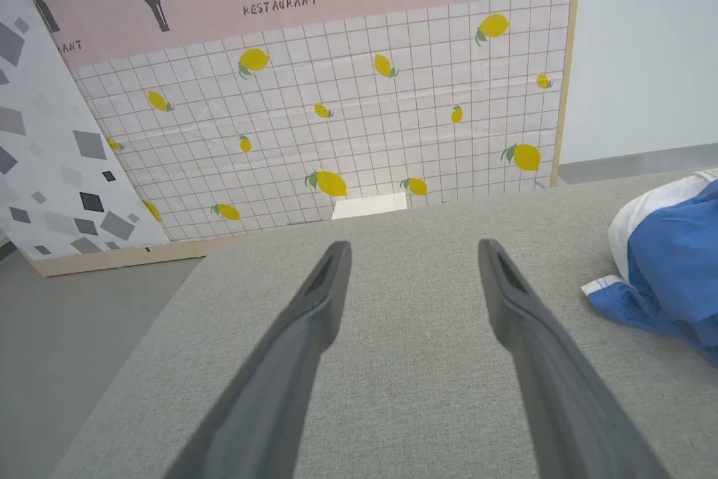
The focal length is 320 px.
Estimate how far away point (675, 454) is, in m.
0.182
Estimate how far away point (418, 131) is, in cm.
87.2
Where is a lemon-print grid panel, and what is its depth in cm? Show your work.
Location: (348, 134)
Endpoints: (115, 153), (562, 85)
Span in the image = √((562 - 115)² + (153 - 85)²) = 452 px
Actual span ≈ 120.6 cm
Depth = focal length × actual span / span in the image = 320 × 120.6 / 452 = 85.4 cm
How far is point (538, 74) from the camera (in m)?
0.811
